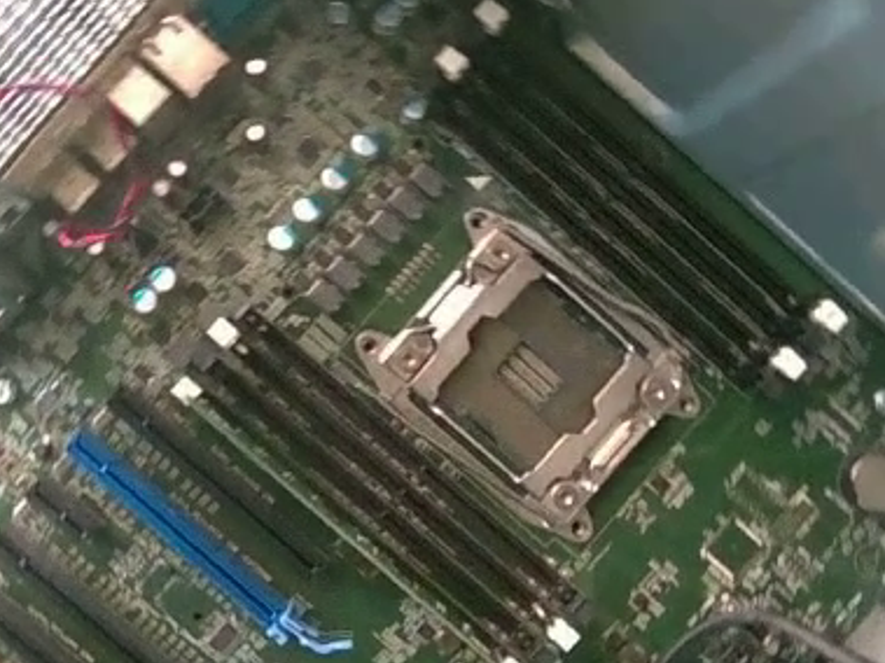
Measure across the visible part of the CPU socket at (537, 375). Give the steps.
True size ≈ 8.4 cm
Opposite edges: (438, 292), (630, 452)
Size in pixels = √((630 - 438)² + (452 - 292)²) = 250 px
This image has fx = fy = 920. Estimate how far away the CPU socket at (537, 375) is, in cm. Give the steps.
Distance = focal length · true size / size in pixels = 920 · 8.4 / 250 = 30.9 cm
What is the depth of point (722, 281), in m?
0.311
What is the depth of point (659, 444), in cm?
31.6
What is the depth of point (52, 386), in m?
0.312
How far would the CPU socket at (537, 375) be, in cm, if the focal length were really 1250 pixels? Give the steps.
Distance = focal length · true size / size in pixels = 1250 · 8.4 / 250 = 42.0 cm
